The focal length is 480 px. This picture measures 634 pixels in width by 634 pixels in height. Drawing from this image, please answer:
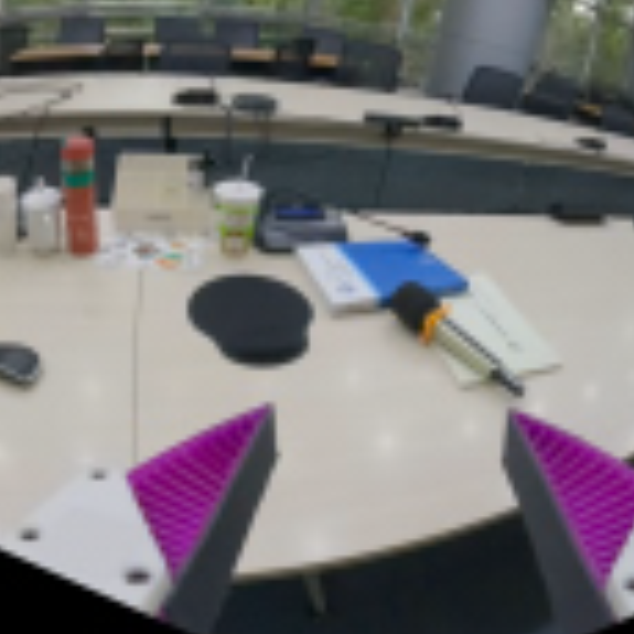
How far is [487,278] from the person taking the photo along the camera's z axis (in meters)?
0.969

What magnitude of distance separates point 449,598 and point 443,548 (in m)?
0.177

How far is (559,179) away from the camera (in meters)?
2.877

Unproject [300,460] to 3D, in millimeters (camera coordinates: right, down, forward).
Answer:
(-24, 177, 577)

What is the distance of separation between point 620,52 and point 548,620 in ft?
28.937

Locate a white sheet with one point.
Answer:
(482,328)

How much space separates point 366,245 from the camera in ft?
3.318

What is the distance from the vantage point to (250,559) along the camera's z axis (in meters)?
0.454

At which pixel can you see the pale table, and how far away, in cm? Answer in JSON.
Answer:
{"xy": [603, 328], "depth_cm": 89.0}

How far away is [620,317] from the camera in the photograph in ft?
3.051

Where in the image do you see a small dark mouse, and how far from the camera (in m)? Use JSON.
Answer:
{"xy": [13, 361], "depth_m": 0.581}

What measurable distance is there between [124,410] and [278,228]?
536 millimetres

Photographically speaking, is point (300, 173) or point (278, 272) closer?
point (278, 272)

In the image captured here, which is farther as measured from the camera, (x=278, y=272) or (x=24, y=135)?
(x=24, y=135)

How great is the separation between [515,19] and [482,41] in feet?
1.300

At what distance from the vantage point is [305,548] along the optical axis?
1.557 feet

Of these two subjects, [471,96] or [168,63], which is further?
[471,96]

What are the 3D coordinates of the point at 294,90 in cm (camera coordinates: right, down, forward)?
(-15.1, -122.8, 245.4)

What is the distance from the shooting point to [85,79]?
2.191m

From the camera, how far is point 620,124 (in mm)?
3562
